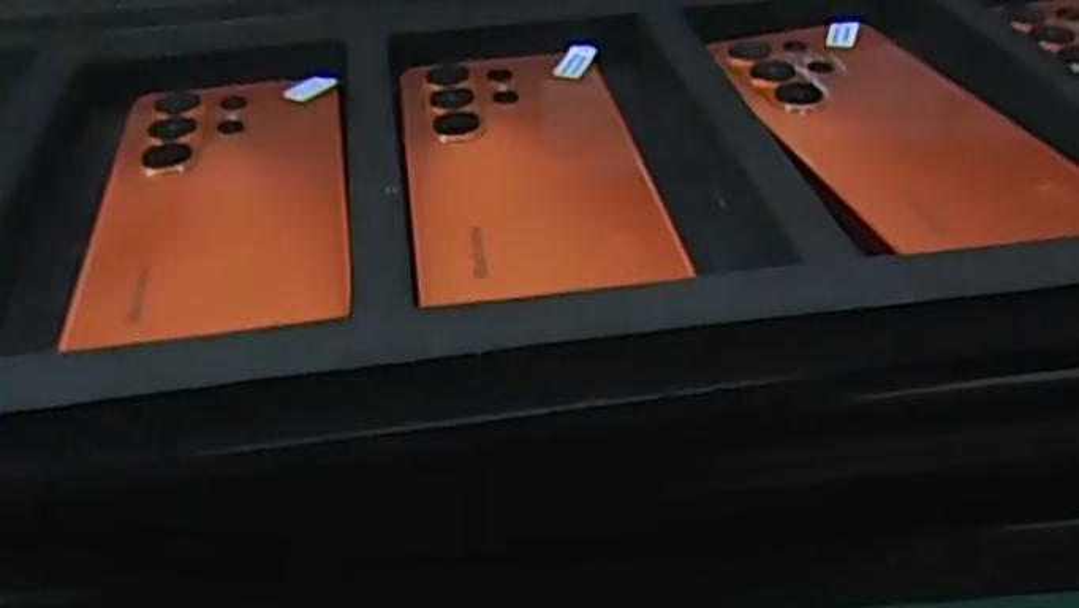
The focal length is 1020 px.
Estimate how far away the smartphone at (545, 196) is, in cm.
34.1
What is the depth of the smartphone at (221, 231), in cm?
33.2
